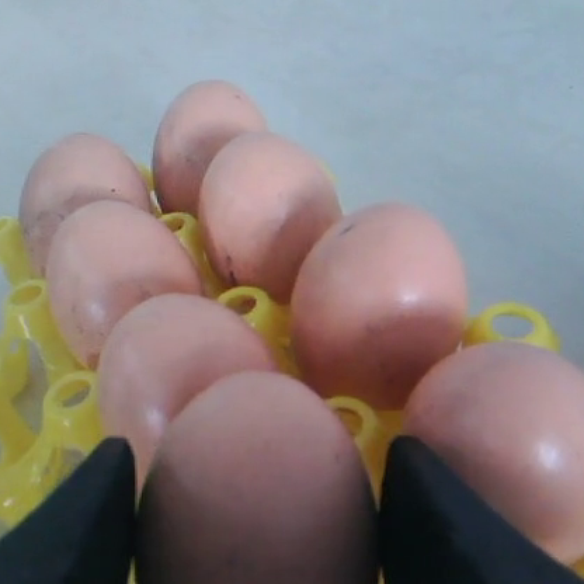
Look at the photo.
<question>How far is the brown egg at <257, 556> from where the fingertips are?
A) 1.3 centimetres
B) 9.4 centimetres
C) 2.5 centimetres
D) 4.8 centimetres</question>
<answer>C) 2.5 centimetres</answer>
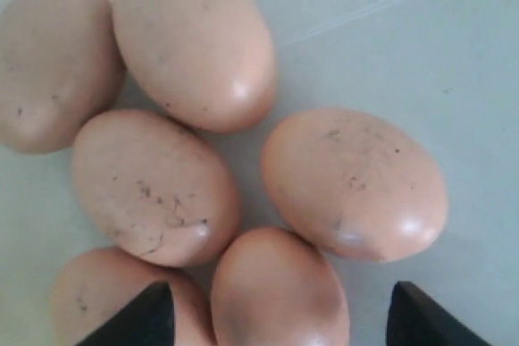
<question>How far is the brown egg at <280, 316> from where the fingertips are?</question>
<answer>0.4 centimetres</answer>
